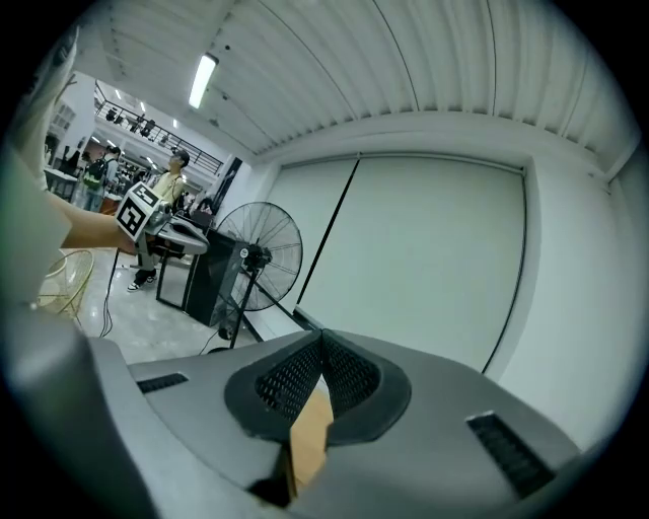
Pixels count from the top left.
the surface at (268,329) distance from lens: 153.2 centimetres
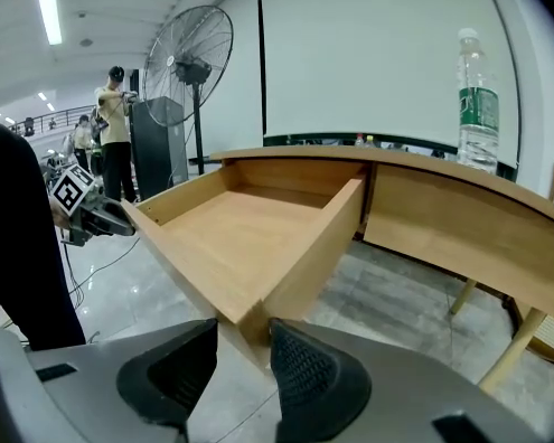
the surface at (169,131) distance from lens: 120.1 centimetres
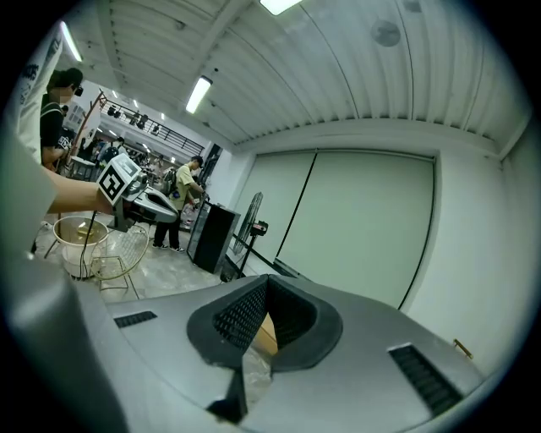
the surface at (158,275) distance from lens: 120.3 centimetres
